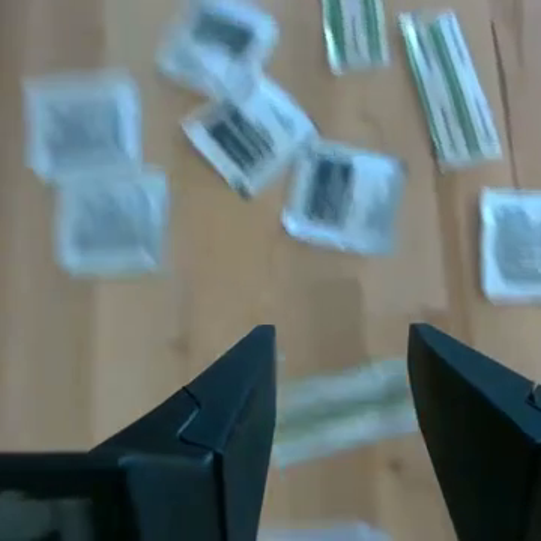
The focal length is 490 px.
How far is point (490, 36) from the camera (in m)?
0.279
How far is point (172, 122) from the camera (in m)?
0.262
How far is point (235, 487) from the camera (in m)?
0.066
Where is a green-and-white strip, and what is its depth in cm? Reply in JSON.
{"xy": [465, 136], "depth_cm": 26.5}
